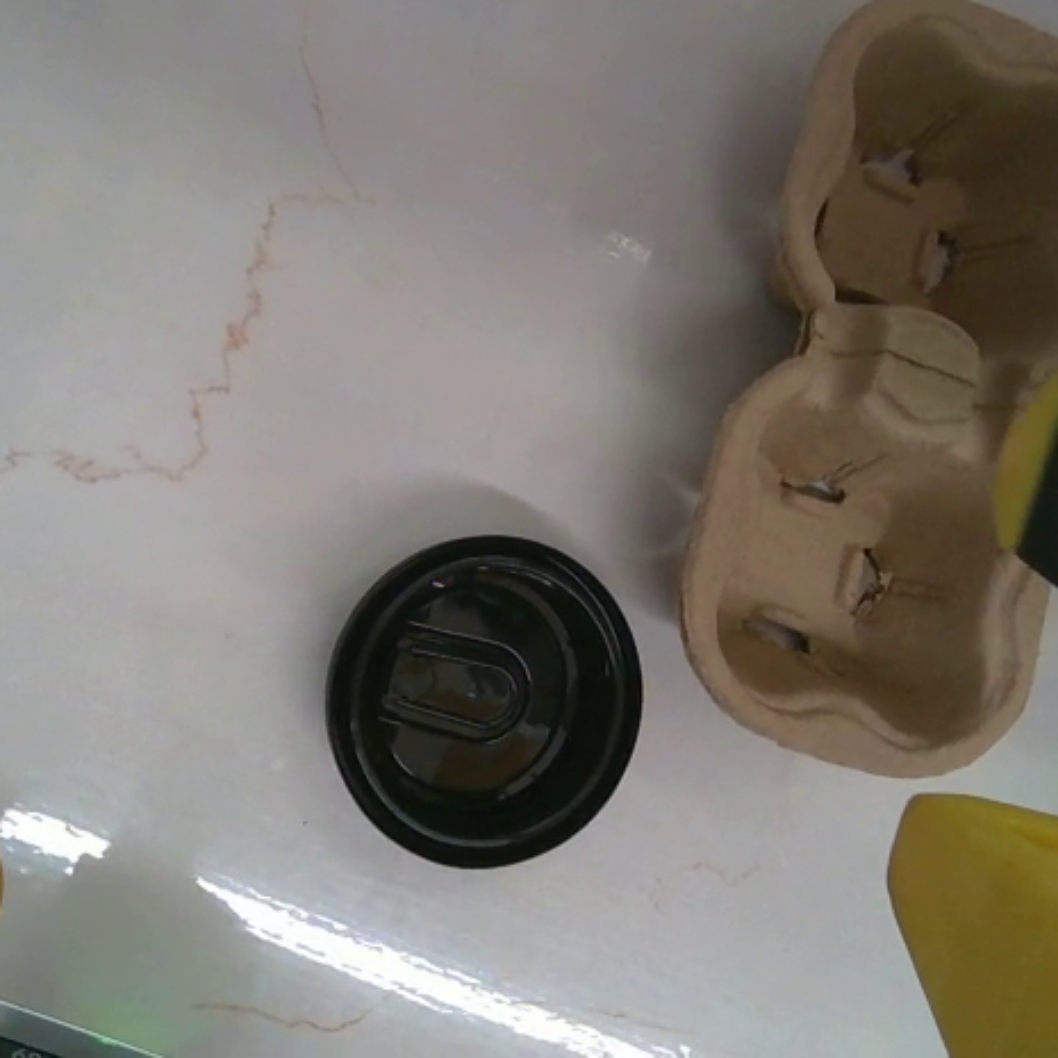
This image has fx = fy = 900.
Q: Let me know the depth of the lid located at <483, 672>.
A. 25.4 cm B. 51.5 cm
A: A
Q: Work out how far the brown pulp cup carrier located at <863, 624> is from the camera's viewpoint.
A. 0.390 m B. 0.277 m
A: B
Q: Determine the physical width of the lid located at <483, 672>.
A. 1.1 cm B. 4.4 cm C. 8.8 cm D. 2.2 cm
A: C
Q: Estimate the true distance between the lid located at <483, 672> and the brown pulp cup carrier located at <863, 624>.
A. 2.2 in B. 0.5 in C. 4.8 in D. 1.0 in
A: C
